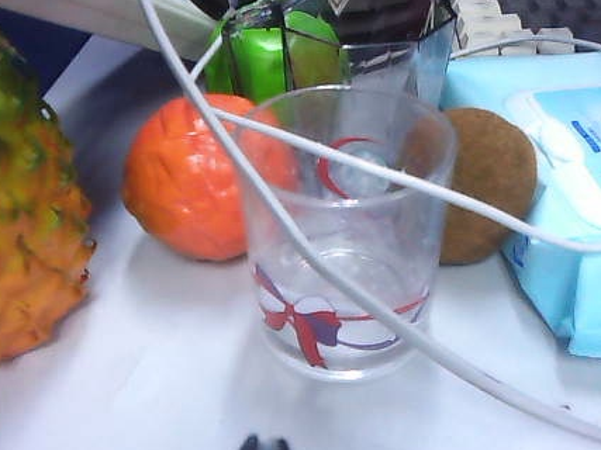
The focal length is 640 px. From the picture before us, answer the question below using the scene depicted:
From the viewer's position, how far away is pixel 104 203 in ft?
1.155

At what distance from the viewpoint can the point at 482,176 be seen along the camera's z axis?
25.8 centimetres

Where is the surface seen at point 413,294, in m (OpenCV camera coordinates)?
(0.041, 0.025, 0.233)

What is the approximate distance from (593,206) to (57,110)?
33.8 cm

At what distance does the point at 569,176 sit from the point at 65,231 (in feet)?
0.697

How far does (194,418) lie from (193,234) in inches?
2.91

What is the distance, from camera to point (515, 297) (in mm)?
281

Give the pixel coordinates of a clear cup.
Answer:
(337, 232)

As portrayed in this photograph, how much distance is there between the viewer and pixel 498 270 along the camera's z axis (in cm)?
29.5

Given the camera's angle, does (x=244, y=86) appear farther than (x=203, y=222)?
Yes

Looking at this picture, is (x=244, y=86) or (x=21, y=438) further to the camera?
(x=244, y=86)

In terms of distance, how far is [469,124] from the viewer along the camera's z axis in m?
0.268

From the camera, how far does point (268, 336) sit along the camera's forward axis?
0.861ft

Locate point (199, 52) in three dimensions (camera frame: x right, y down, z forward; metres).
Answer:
(-0.063, -0.107, 0.393)

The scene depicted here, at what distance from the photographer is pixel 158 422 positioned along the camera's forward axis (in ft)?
0.810

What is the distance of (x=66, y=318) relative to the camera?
0.950 feet

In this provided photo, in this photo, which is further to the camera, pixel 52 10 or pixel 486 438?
pixel 52 10

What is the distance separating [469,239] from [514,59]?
14.8 centimetres
